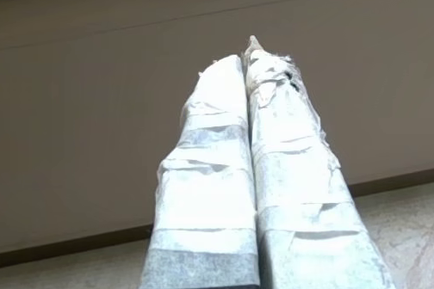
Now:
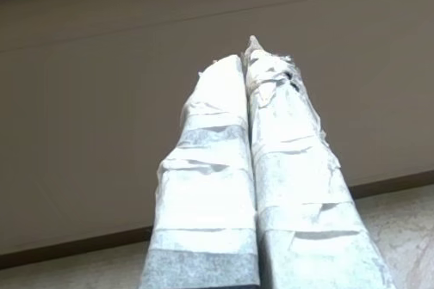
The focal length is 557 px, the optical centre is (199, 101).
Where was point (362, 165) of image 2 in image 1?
[361, 163]
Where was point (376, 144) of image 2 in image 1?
[376, 143]
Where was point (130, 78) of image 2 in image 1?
[129, 76]
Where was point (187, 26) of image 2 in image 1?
[186, 24]
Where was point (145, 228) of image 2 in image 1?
[145, 226]
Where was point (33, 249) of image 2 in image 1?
[32, 247]
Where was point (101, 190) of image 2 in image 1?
[100, 188]
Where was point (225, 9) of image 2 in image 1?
[224, 7]
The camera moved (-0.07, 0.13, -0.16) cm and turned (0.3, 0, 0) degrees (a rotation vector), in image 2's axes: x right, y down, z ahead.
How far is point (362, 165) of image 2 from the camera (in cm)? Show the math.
Match in image 1: (361, 163)
Lens distortion: small
With the camera's turn undone = (361, 163) rotated by (-0.3, 0, 0) degrees = (361, 166)
Disparity in x = 361 − 362 = -1 px, too small to triangulate
Estimated depth ≈ 78.5 cm
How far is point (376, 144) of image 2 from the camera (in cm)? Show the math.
Match in image 1: (376, 143)
Lens distortion: small
With the camera's turn undone = (376, 143) rotated by (-0.3, 0, 0) degrees = (376, 146)
Disparity in y = 146 − 144 = 2 px, too small to triangulate
Estimated depth ≈ 76.0 cm
